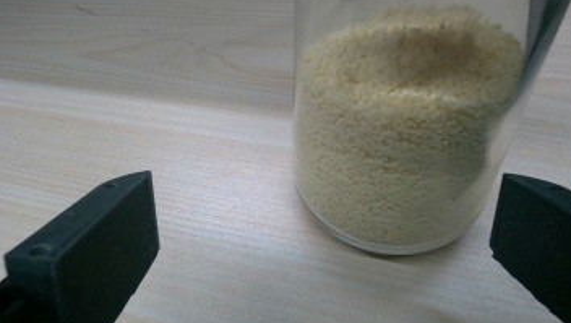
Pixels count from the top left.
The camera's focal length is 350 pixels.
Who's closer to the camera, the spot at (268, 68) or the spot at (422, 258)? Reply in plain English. I'd say the spot at (422, 258).
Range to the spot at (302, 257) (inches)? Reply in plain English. Depth: 3.3 inches.
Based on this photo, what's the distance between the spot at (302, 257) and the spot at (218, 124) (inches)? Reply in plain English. Approximately 2.1 inches.
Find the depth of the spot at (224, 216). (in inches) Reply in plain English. Approximately 3.6 inches.
